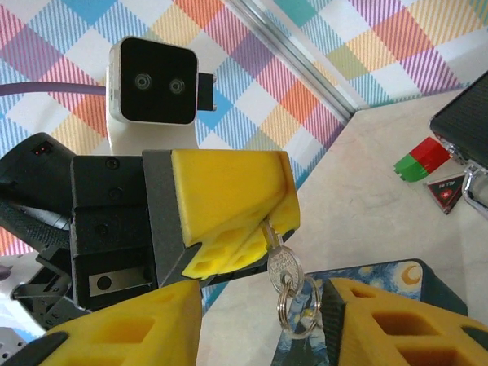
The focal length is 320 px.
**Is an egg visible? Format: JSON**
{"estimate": false}

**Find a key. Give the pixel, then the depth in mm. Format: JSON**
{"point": [282, 266], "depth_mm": 108}

